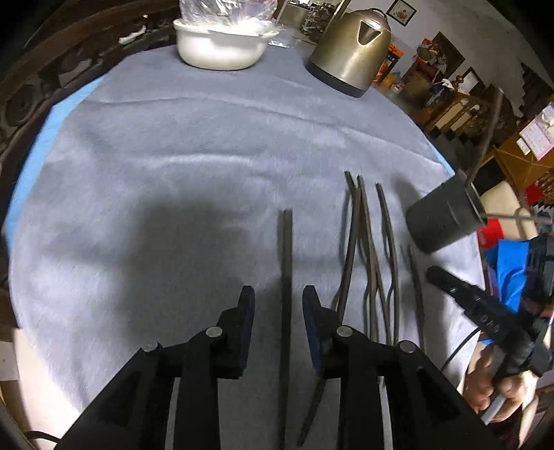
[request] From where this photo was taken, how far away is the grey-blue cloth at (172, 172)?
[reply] Its depth is about 6.5 inches.
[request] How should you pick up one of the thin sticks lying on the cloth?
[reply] Grip it gently near its middle
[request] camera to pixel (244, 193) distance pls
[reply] Looks like 7.1 inches.
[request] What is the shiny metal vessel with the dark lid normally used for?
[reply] It is normally used for boiling water.
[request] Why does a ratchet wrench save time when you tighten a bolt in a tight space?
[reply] It turns the bolt in one direction and swings back freely, so you don't have to lift it off and reposition it.
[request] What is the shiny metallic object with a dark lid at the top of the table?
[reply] A kettle
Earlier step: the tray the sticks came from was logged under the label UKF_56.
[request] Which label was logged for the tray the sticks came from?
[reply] The tray was logged under the label UKF_56.
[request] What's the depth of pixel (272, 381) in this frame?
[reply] Looks like 5.0 inches.
